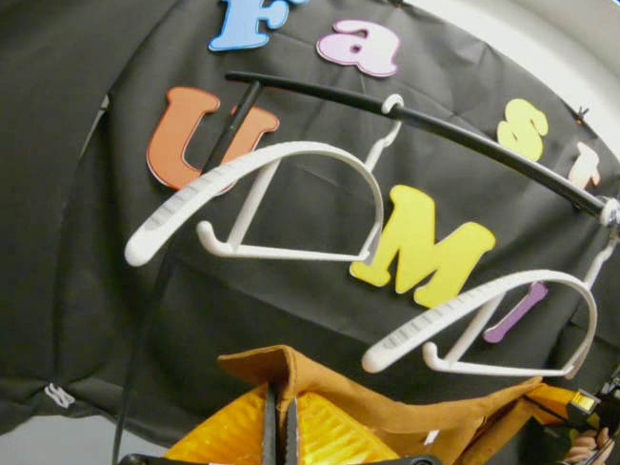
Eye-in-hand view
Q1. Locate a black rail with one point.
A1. 490,147

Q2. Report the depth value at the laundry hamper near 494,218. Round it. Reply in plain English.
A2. I can't tell, because I don't see any laundry hamper.

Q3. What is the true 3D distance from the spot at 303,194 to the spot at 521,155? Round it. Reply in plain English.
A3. About 21in.

